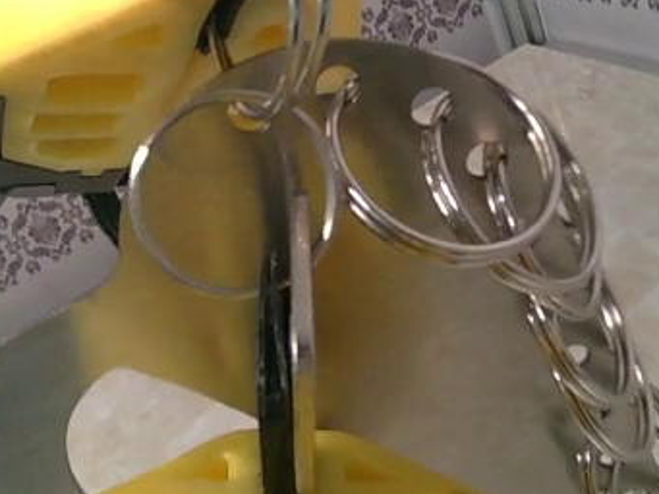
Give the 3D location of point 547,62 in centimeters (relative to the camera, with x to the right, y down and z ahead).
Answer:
(21.3, -18.1, 74.4)

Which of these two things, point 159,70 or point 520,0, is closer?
point 159,70

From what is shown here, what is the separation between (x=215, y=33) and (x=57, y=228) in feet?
2.31

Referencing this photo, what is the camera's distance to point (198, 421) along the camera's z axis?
525mm

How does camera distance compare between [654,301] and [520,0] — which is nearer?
[654,301]

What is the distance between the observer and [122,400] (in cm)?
57.9

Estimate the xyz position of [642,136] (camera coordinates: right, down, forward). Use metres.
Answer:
(0.238, -0.085, 0.587)

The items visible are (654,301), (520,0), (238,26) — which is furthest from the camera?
(520,0)

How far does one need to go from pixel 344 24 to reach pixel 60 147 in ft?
0.13

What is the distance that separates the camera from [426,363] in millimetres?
99

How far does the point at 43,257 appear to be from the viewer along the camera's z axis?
0.73 m

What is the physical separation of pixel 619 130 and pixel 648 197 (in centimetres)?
9.6

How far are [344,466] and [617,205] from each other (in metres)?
0.49

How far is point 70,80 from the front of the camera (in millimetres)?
79

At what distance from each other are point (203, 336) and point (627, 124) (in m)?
0.59

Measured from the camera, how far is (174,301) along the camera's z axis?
0.08m

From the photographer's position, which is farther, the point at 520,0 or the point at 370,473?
the point at 520,0

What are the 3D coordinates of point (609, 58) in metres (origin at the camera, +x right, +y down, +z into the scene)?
(0.276, -0.187, 0.753)

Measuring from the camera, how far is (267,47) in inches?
2.97

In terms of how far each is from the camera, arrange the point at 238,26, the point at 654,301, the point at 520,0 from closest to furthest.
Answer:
the point at 238,26
the point at 654,301
the point at 520,0

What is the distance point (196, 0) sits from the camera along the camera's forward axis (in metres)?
0.07

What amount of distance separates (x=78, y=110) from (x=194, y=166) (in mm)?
18

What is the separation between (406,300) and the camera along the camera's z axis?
0.306 ft
